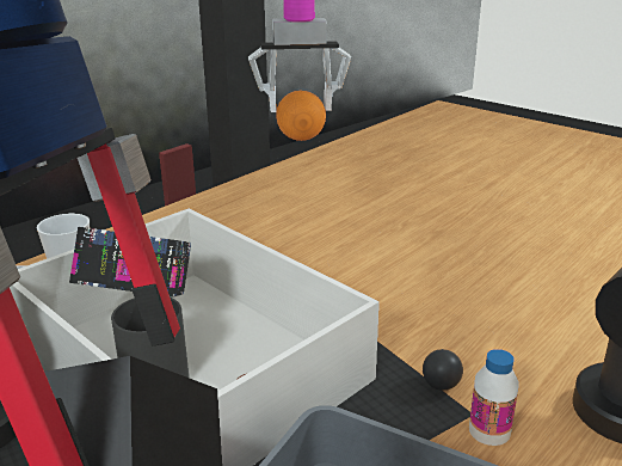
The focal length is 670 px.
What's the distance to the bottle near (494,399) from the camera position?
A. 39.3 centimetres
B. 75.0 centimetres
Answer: B. 75.0 centimetres
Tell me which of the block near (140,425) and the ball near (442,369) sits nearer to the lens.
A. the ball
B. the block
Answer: B. the block
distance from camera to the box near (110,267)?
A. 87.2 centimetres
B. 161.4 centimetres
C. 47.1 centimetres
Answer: A. 87.2 centimetres
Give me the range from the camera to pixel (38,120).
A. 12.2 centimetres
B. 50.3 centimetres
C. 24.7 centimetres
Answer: C. 24.7 centimetres
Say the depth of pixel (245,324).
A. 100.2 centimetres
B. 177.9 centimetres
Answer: A. 100.2 centimetres
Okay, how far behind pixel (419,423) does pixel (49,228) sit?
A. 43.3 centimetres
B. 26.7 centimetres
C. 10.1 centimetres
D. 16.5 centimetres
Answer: B. 26.7 centimetres
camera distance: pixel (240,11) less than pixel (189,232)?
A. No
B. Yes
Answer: A. No
